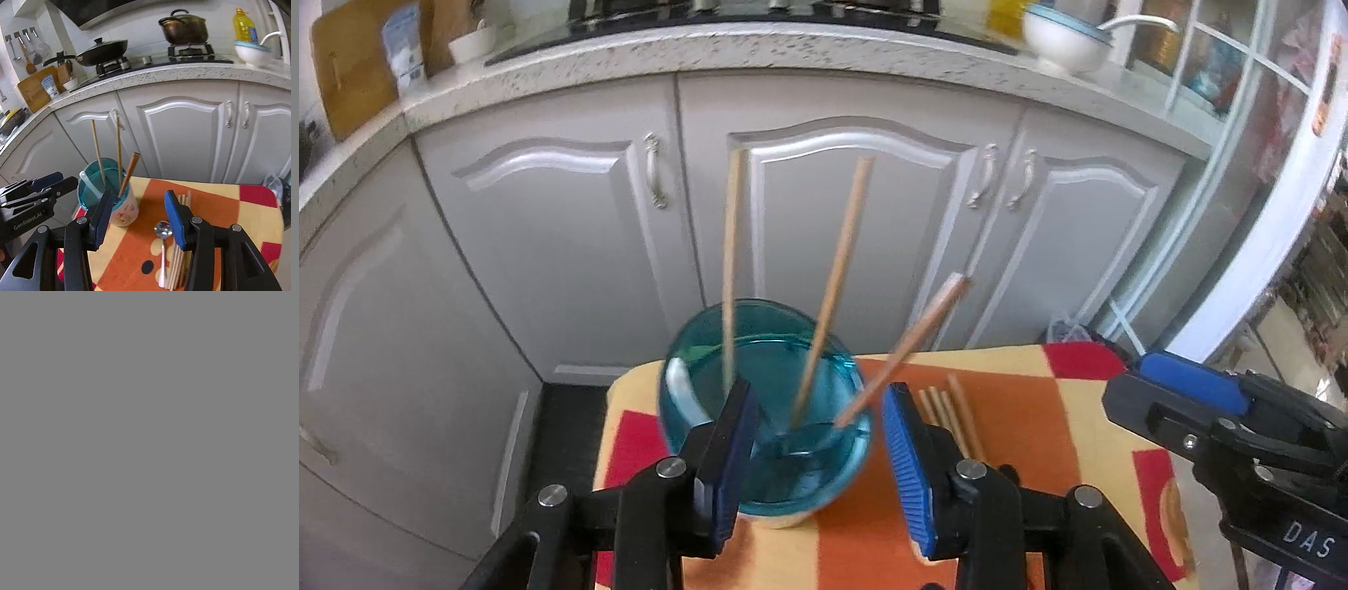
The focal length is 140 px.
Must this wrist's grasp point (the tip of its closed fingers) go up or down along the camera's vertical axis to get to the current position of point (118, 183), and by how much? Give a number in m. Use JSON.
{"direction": "down", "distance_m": 0.040}

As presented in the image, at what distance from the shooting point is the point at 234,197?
280 millimetres

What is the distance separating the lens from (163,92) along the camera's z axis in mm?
446

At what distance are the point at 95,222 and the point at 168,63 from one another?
19.79 inches

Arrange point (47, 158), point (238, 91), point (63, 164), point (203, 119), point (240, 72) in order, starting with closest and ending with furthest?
point (240, 72) < point (238, 91) < point (203, 119) < point (47, 158) < point (63, 164)

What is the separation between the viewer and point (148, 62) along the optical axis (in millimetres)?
478

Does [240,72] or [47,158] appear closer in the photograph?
[240,72]

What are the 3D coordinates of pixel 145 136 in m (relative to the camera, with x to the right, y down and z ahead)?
(0.001, -0.041, 0.611)

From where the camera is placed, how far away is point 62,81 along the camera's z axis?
0.84m

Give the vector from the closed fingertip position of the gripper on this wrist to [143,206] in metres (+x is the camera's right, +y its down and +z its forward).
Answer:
(0.003, 0.109, 0.211)

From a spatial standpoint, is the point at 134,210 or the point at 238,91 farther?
the point at 238,91

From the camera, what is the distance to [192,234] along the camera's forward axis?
65 millimetres

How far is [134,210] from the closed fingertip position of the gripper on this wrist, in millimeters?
194

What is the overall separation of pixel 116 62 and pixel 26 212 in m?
0.91

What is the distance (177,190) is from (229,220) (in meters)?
0.16

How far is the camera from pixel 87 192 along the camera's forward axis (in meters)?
0.28

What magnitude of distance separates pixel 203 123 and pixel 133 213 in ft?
1.29

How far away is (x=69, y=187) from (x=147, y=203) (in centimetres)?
24.0

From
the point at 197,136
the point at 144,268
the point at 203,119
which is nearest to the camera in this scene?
the point at 144,268

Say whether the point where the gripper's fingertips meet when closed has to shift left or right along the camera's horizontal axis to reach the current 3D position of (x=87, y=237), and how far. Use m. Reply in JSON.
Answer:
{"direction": "left", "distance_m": 0.026}

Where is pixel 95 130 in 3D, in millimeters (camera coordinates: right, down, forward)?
(-102, -32, 268)

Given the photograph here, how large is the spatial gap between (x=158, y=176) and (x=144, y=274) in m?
0.61

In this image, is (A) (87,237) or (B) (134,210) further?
(B) (134,210)

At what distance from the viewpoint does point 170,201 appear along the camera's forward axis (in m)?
0.10

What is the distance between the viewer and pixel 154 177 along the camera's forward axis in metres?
0.81

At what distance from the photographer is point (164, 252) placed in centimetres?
22.8

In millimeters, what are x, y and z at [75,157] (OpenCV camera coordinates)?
(-464, 74, 828)
